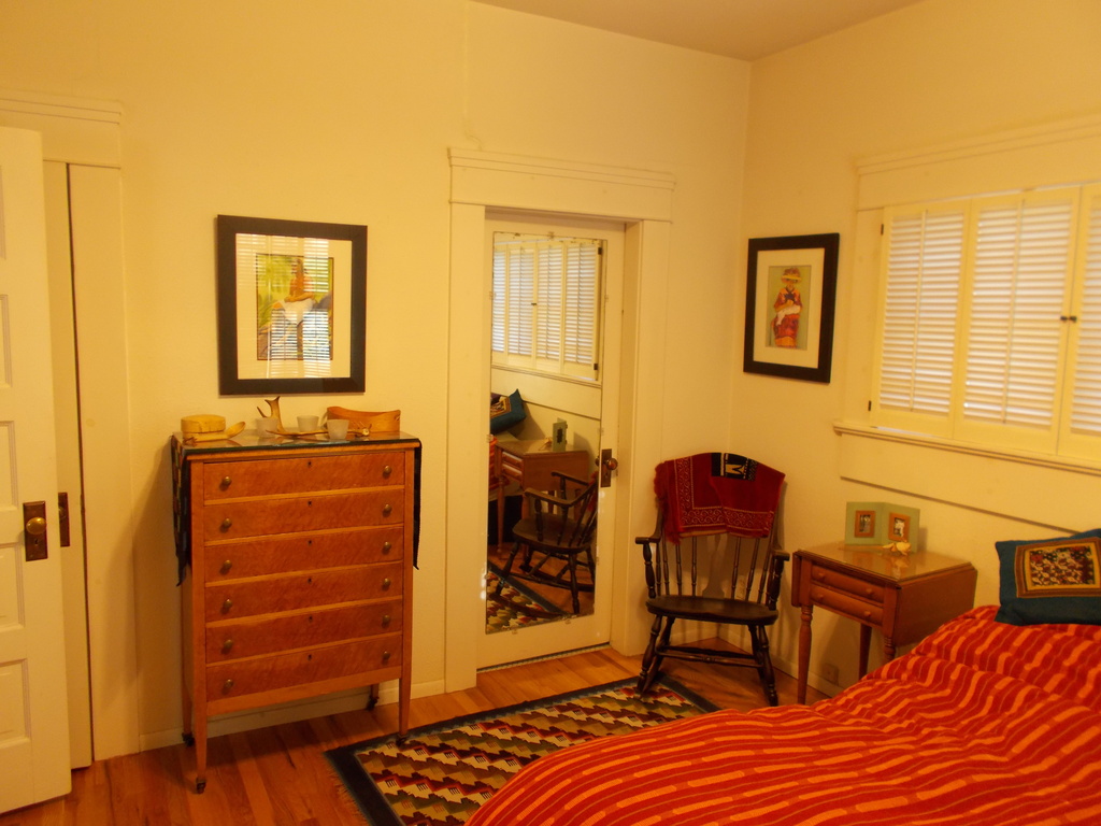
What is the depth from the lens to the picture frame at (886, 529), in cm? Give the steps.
Opposite edges: (845, 520), (919, 528)
Physical span across the line of sight ≈ 27.2 cm
Span in the image = √((919 − 845)² + (528 − 520)²) = 74 px
Focal length ≈ 830 px
Depth = focal length × physical span / span in the image = 830 × 27.2 / 74 = 305.1 cm
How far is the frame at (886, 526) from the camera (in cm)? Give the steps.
Opposite edges: (845, 522), (919, 528)
Physical span across the line of sight ≈ 27.1 cm
Span in the image = √((919 − 845)² + (528 − 522)²) = 74 px
Depth = focal length × physical span / span in the image = 830 × 27.1 / 74 = 304.0 cm
